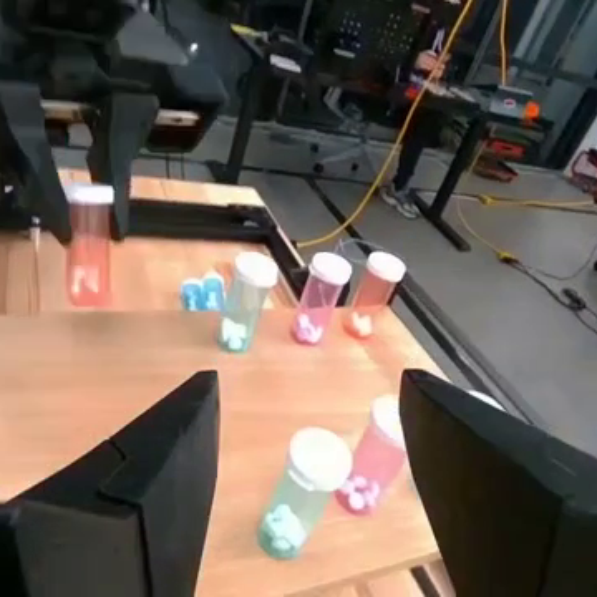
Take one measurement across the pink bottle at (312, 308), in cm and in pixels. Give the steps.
Physical size ~ 6.7 cm
Opposite edges: (298, 342), (336, 255)
Apparent size = sqrt((336 - 298)**2 + (342 - 255)**2) = 95 px
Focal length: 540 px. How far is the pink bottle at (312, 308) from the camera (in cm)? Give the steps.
Depth = focal length * physical size / apparent size = 540 * 6.7 / 95 = 38.1 cm
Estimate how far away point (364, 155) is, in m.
3.636
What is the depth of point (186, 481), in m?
0.076
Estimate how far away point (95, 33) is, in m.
0.290
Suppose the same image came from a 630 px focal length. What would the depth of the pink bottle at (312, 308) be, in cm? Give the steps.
Depth = focal length * physical size / apparent size = 630 * 6.7 / 95 = 44.4 cm
